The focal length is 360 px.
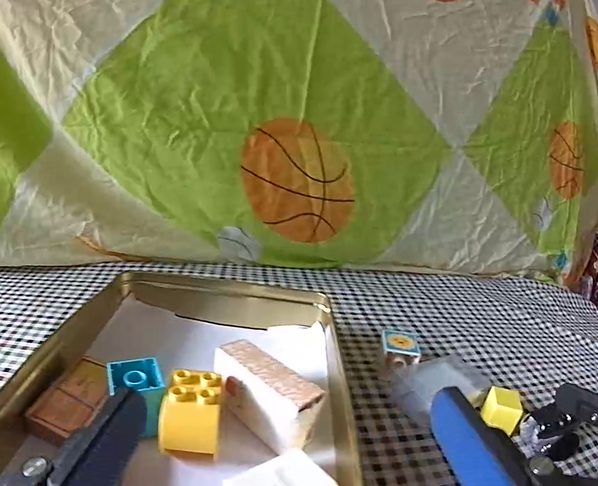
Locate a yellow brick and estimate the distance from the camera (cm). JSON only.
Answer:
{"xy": [190, 409], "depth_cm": 16.8}

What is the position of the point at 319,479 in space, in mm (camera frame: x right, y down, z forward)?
(11, 116, 150)

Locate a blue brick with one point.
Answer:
[135, 379]

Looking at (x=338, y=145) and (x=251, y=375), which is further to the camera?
(x=338, y=145)

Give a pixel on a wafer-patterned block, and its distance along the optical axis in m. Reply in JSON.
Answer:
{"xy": [269, 393], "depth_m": 0.188}

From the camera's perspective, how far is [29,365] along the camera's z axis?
0.542 ft

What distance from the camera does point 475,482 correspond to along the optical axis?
0.234 feet

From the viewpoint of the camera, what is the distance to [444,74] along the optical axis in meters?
0.458

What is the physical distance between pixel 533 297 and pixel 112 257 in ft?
2.201

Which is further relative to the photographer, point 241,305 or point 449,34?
point 449,34

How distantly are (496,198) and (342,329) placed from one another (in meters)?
0.379

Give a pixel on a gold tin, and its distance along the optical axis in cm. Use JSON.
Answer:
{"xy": [348, 417], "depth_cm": 17.1}

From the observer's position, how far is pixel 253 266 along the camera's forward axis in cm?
50.7

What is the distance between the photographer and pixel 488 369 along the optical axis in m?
0.315

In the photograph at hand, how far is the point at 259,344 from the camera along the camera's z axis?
1.015 ft

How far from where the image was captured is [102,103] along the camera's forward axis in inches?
14.22

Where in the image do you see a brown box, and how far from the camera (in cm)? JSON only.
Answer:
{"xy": [69, 404], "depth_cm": 17.1}

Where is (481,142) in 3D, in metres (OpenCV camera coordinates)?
(0.288, -0.167, 0.503)

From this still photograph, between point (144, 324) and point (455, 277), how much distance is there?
47.7 centimetres

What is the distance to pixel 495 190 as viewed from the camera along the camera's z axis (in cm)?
53.5

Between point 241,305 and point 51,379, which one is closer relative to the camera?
point 51,379

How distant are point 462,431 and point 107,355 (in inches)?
10.15
